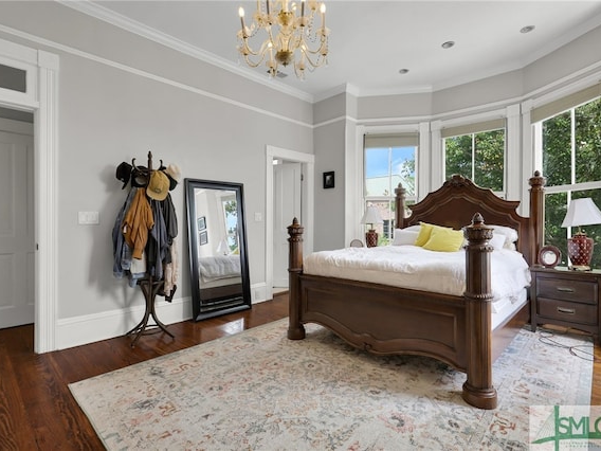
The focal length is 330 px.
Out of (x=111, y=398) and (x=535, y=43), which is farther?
(x=535, y=43)

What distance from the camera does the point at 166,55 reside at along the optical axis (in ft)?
11.9

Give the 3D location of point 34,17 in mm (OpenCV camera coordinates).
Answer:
(-2264, -1769, 2792)

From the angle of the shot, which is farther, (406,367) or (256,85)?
(256,85)

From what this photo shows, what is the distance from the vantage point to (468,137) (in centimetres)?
465

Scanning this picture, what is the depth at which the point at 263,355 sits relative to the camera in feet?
8.90

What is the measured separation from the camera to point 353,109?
5092 millimetres

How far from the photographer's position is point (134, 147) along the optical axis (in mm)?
3380

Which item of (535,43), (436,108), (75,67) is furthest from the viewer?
(436,108)

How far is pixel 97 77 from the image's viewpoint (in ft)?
10.3

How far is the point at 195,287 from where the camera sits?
12.3 feet

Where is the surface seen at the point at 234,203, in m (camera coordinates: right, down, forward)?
(-0.86, -0.28, 4.29)

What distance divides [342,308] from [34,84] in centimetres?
321

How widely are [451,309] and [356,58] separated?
3332mm

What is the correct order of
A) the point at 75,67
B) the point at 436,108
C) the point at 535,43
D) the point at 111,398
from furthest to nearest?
the point at 436,108, the point at 535,43, the point at 75,67, the point at 111,398

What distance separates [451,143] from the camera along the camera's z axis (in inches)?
188

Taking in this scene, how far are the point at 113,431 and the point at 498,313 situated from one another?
250 centimetres

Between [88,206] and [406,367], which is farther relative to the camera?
[88,206]

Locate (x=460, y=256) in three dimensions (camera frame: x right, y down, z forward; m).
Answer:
(1.45, 0.28, 2.98)

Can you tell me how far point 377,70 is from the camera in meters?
4.46

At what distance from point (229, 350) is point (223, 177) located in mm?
2204

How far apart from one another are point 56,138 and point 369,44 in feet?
11.0

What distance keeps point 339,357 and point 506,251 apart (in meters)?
2.03
